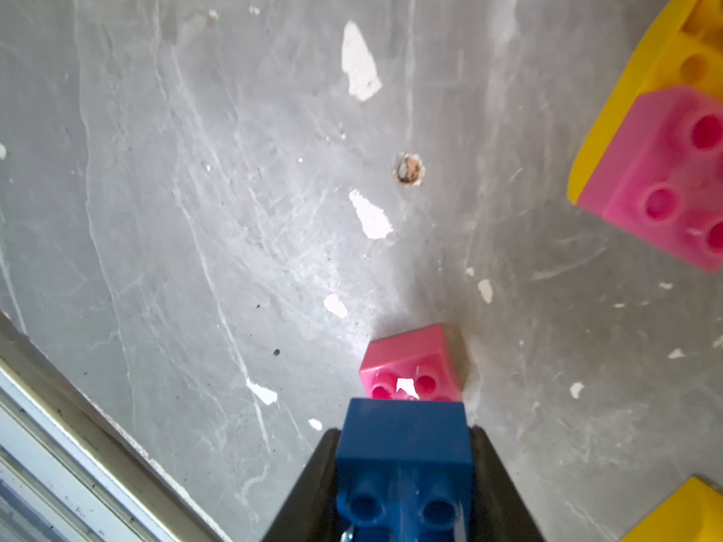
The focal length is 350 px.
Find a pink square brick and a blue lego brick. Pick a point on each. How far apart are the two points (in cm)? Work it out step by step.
Pink square brick: at (692, 170), depth ≈ 8.1 cm
Blue lego brick: at (405, 455), depth ≈ 7.7 cm
Offset in the image plane ≈ 8.9 cm
Depth offset = 8.1 - 7.7 = 0.4 cm
Total distance = √(offset in the image plane² + depth offset²) = √(8.9² + 0.4²) = 8.9 cm
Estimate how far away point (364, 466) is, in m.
0.076
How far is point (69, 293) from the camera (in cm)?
15.5
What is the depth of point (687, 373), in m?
0.136
